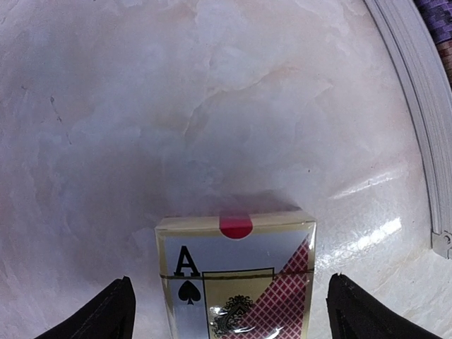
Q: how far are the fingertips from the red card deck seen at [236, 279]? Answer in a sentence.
From the end effector fingertips to the red card deck seen at [236, 279] it is 0.7 cm.

